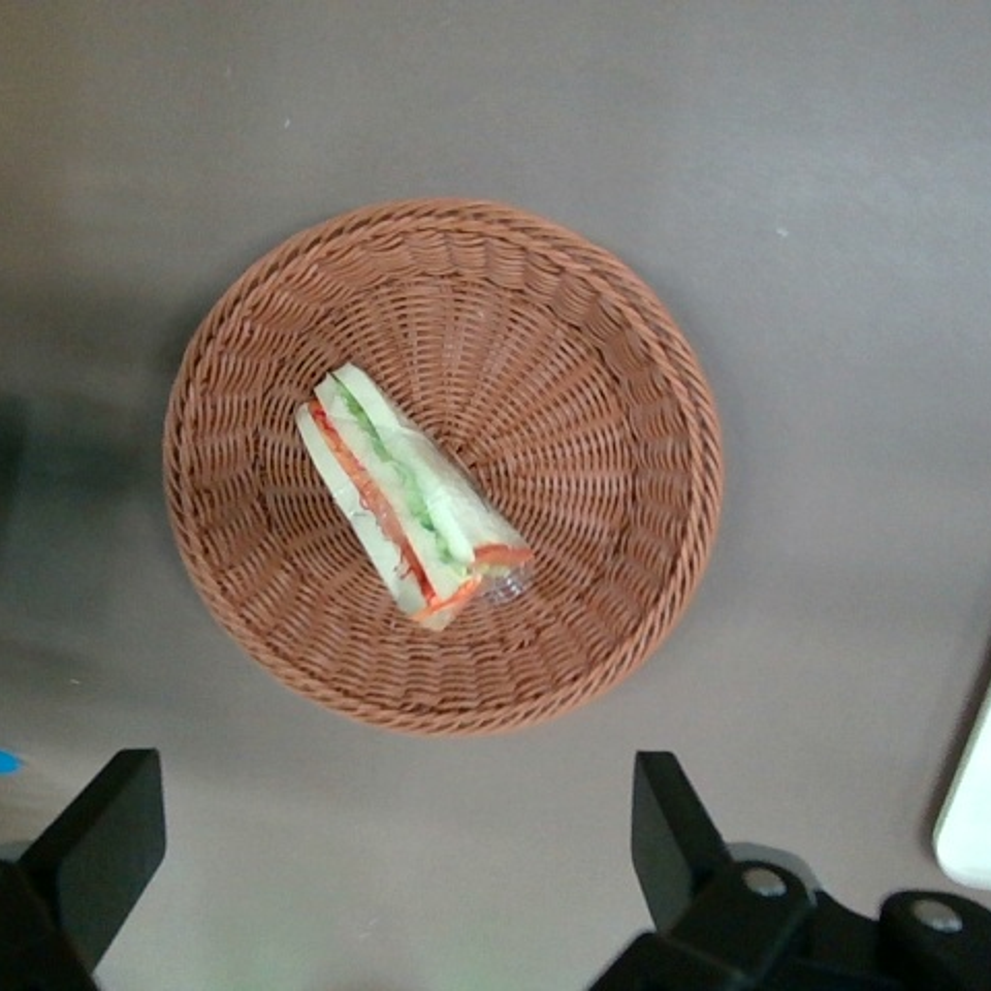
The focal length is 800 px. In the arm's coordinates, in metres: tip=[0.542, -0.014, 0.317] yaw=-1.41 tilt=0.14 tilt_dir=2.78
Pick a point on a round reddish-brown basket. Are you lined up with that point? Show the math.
Round reddish-brown basket: at (510, 335)
Where the gripper would land: (476, 449)
Error right in the image ≈ 0.019 m
Error up in the image ≈ 0.062 m
Image right, in the arm's axes = (cos(yaw), sin(yaw)) = (cos(-1.41), sin(-1.41)) = (0.160, -0.987)
Image up, in the arm's axes = (-sin(yaw), cos(yaw)) = (0.987, 0.160)
Move = error right × image right + error up × image up = 0.019 × (0.160, -0.987) + 0.062 × (0.987, 0.160) = (0.064, -0.009) m
New position = tip + move = (0.542, -0.014) + (0.064, -0.009) = (0.606, -0.023) m
Distance to move = √(0.064² + (-0.009)²) = 0.065 m
Lined up (within 0.02 m)? 0.065 ≥ 0.02, so no
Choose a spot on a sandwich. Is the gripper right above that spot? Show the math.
Sandwich: at (438, 541)
Where the gripper would land: (476, 449)
Error right in the image ≈ -0.013 m
Error up in the image ≈ -0.022 m
Image right, in the arm's axes = (cos(yaw), sin(yaw)) = (cos(-1.41), sin(-1.41)) = (0.160, -0.987)
Image up, in the arm's axes = (-sin(yaw), cos(yaw)) = (0.987, 0.160)
Move = error right × image right + error up × image up = -0.013 × (0.160, -0.987) + (-0.022) × (0.987, 0.160) = (-0.024, 0.009) m
New position = tip + move = (0.542, -0.014) + (-0.024, 0.009) = (0.518, -0.005) m
Distance to move = √((-0.024)² + 0.009²) = 0.026 m
Lined up (within 0.02 m)? 0.026 ≥ 0.02, so no
